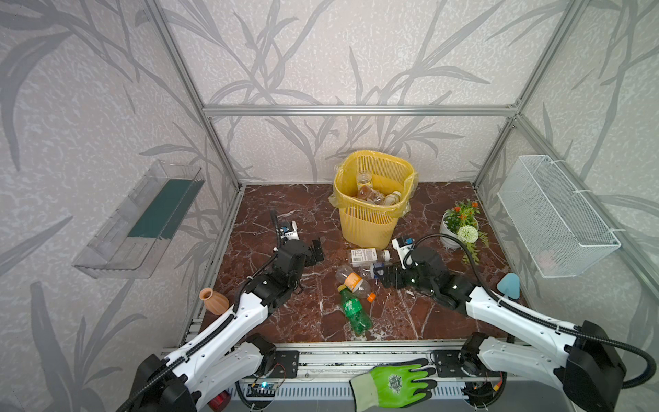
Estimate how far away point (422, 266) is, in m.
0.617
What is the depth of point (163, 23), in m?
0.739
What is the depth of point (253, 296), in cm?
54.2
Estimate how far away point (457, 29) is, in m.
0.783
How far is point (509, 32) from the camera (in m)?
0.789
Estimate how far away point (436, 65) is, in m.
0.862
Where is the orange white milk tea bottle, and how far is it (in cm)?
(392, 199), 92.9 cm
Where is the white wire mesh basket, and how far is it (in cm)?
(557, 236), 78.9 cm
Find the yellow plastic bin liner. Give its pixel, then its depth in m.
(379, 180), 0.999 m
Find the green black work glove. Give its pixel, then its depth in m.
(392, 386), 0.705 m
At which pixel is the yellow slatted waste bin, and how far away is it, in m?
(366, 223), 0.843 m
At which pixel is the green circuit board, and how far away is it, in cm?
(268, 388), 71.2 cm
